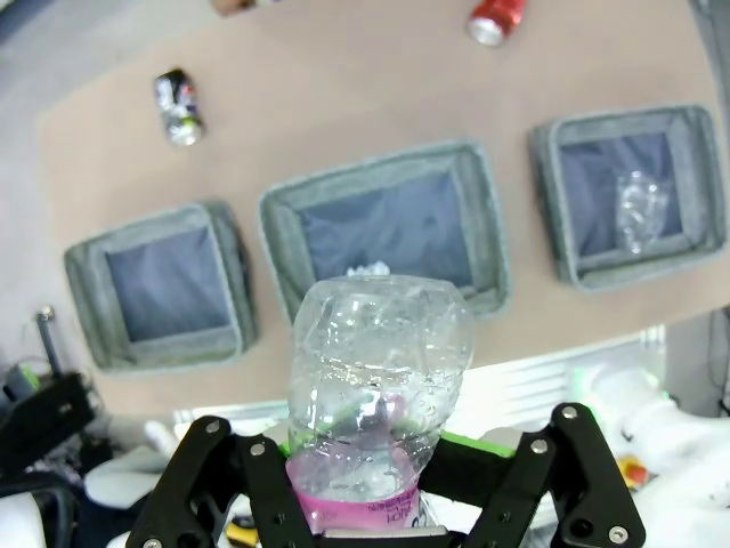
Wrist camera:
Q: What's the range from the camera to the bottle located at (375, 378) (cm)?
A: 10.0 cm.
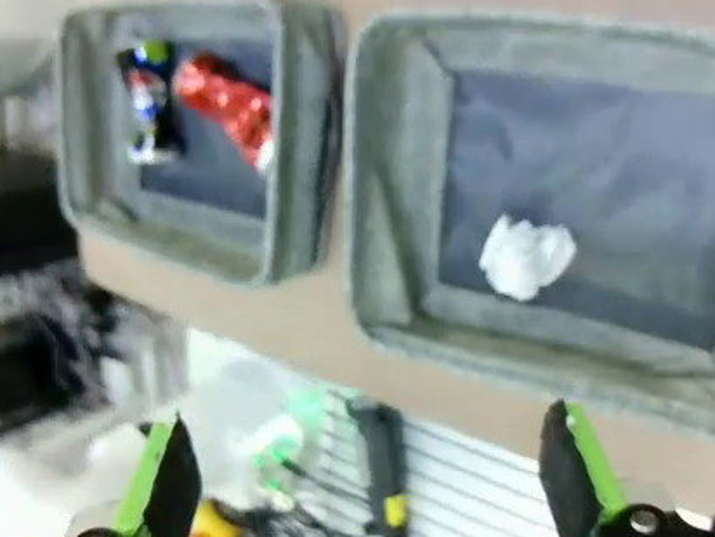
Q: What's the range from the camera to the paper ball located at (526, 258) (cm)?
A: 40.6 cm.
